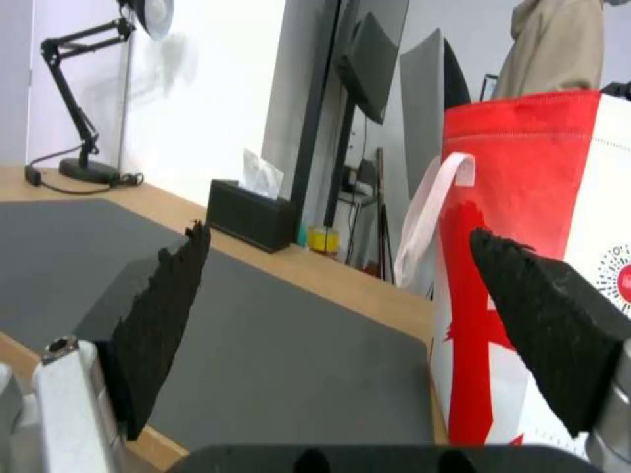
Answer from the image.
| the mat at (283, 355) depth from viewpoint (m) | 0.445 |
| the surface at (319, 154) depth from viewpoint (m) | 1.371 |
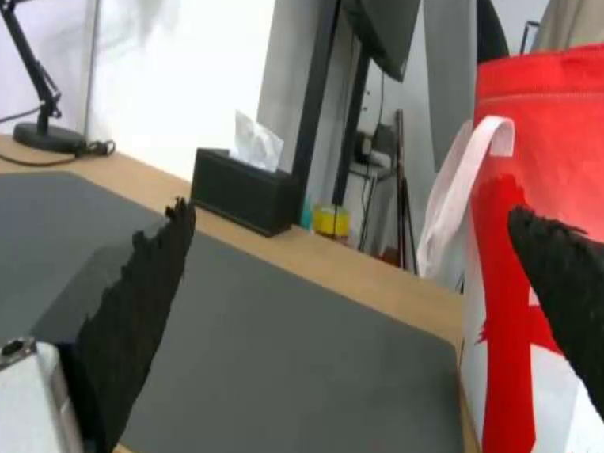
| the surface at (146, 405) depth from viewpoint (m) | 0.347 |
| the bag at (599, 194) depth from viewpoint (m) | 0.229 |
